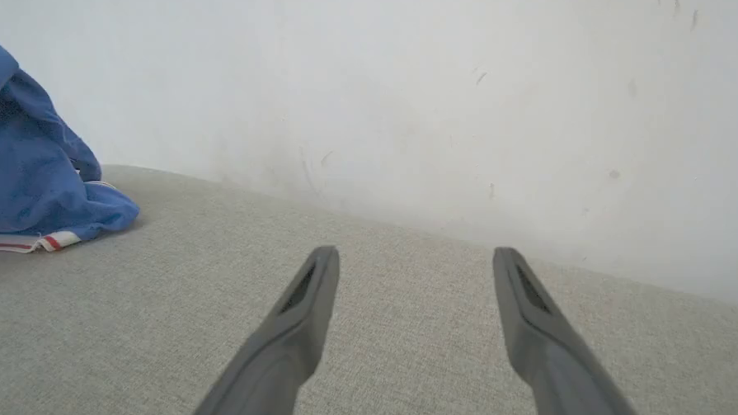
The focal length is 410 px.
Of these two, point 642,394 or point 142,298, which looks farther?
point 142,298

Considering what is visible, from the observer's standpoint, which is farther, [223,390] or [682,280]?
[682,280]

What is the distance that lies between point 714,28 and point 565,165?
16.7 cm

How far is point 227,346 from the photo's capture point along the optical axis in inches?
9.45

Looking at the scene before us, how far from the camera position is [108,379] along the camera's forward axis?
22.3cm

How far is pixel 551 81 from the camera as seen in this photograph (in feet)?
1.265

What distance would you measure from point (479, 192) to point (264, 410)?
17.11 inches

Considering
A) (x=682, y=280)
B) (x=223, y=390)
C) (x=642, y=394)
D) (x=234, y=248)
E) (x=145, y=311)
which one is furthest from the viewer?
(x=682, y=280)

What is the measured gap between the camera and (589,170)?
0.401 metres

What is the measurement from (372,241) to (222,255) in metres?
0.120

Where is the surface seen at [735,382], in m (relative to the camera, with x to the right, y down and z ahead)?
(0.208, 0.099, 0.195)

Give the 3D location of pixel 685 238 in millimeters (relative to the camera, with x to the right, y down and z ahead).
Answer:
(328, 31, 379)

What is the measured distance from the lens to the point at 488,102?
0.424 metres

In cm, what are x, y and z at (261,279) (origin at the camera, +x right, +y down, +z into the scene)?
(-7.6, 5.2, 30.0)

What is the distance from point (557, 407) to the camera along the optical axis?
65 mm

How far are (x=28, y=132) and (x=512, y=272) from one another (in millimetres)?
419

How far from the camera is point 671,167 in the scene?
36.1 cm

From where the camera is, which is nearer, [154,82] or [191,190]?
[191,190]

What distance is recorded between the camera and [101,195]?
0.371 metres

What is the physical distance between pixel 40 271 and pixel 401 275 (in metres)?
0.266

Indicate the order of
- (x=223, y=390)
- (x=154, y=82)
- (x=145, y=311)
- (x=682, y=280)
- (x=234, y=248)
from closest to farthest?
(x=223, y=390)
(x=145, y=311)
(x=234, y=248)
(x=682, y=280)
(x=154, y=82)

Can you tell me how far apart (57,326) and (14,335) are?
0.077 feet

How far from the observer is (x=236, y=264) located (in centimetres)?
32.0
